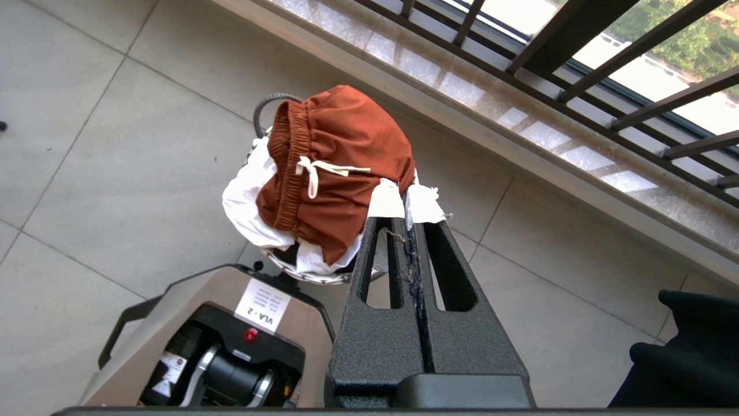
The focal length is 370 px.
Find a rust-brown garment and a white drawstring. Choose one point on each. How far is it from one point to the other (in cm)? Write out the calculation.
Rust-brown garment: pixel (337, 129), depth ≈ 66.2 cm
White drawstring: pixel (342, 171), depth ≈ 65.8 cm
Offset across the image ≈ 7.6 cm
Depth offset = 66.2 - 65.8 = 0.4 cm
Distance = sqrt(offset across the image^2 + depth offset^2) = sqrt(7.6^2 + 0.4^2) = 7.6 cm
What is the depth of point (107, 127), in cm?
115.0
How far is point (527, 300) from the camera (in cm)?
113.4
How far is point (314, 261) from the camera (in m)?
0.764
